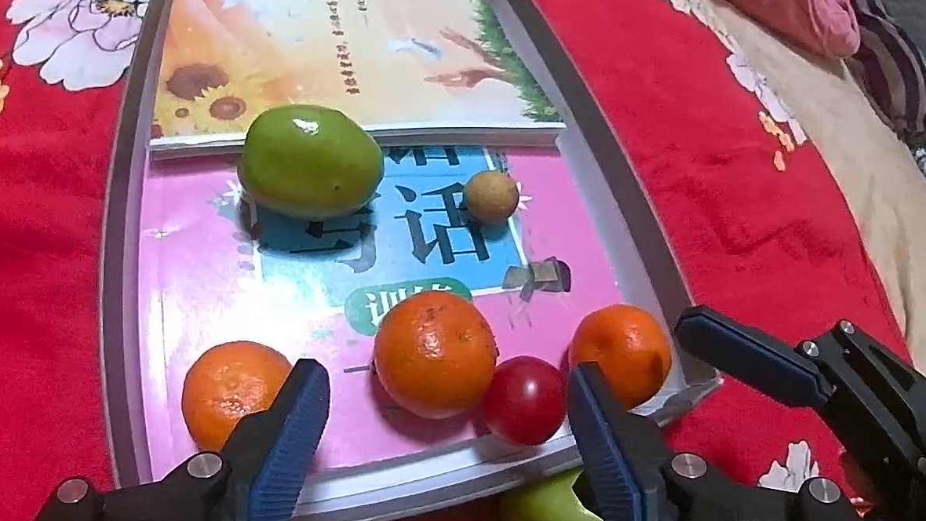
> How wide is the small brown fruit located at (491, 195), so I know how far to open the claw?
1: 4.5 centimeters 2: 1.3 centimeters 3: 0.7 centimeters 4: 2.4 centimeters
4
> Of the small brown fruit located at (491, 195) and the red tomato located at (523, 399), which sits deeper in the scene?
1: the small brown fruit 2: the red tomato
1
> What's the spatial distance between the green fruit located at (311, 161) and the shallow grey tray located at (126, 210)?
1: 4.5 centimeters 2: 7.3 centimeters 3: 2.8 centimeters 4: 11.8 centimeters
2
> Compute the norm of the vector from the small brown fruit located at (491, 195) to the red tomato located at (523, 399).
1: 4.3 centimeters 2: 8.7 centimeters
2
